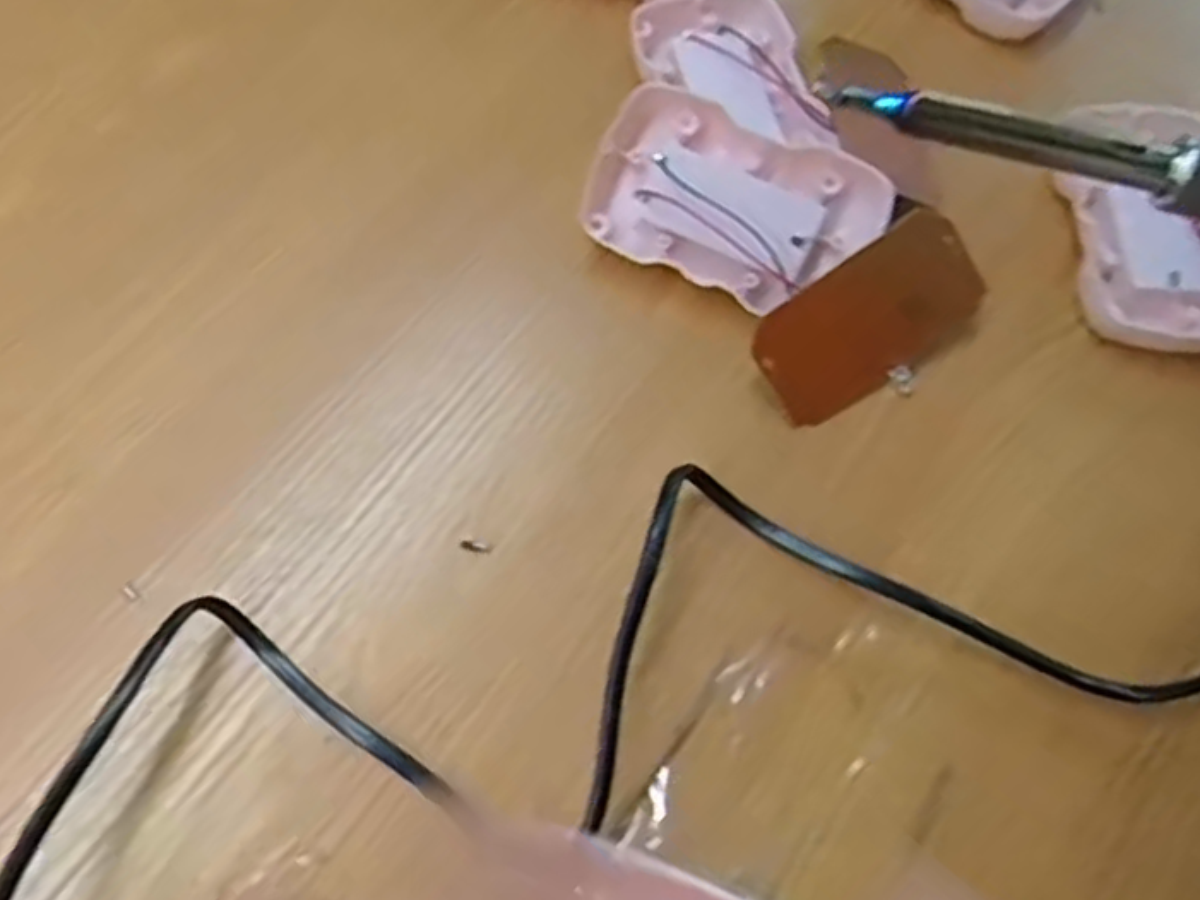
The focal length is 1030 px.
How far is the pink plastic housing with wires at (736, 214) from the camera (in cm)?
32.8
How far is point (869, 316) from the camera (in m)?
0.31
